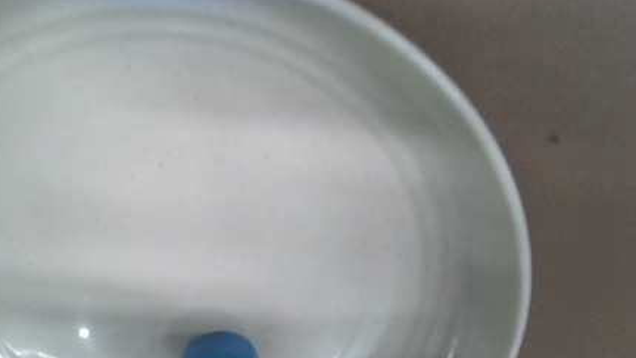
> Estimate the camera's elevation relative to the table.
It's 147mm up.
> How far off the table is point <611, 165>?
Its height is 0mm.
